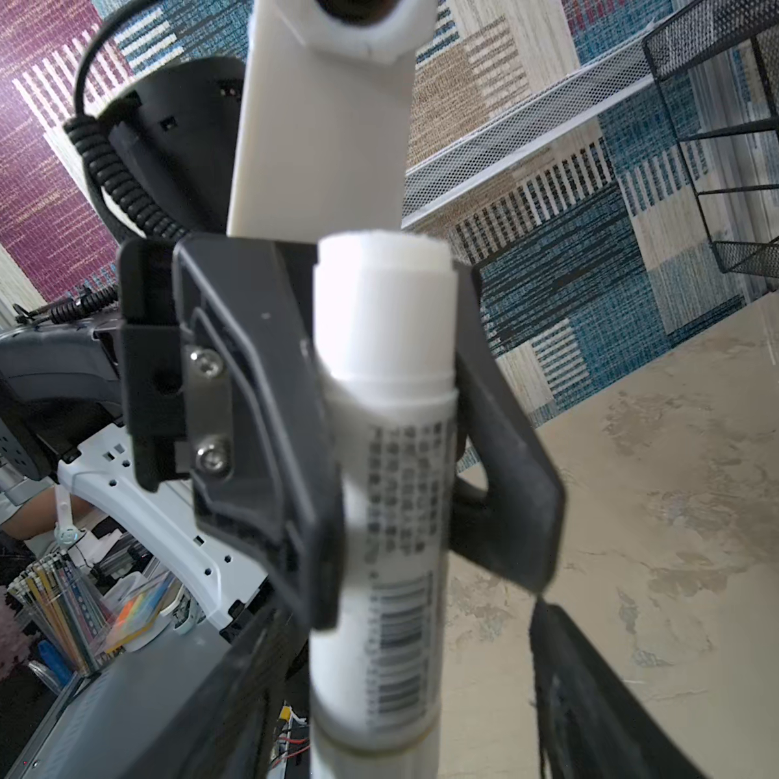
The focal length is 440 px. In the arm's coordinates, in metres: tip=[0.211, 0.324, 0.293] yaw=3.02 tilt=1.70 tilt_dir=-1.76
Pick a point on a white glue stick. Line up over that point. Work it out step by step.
White glue stick: pixel (385, 277)
Where the gripper would land: (405, 634)
Offset right in the image ≈ 0.030 m (as if seen from straight overhead; perspective puts the point's pixel left of the landing spot)
Offset up in the image ≈ -0.004 m
Image right, in the arm's axes = (cos(yaw), sin(yaw)) = (cos(3.02), sin(3.02)) = (-0.993, 0.121)
Image up, in the arm's axes = (-sin(yaw), cos(yaw)) = (-0.121, -0.993)
Move = offset right × image right + offset up × image up = 0.030 × (-0.993, 0.121) + (-0.004) × (-0.121, -0.993) = (-0.029, 0.008) m
Target = tip + move = (0.211, 0.324) + (-0.029, 0.008) = (0.182, 0.332) m
Distance to move = √((-0.029)² + 0.008²) = 0.030 m
Already lined up (within 0.02 m)? 0.030 ≥ 0.02, so no
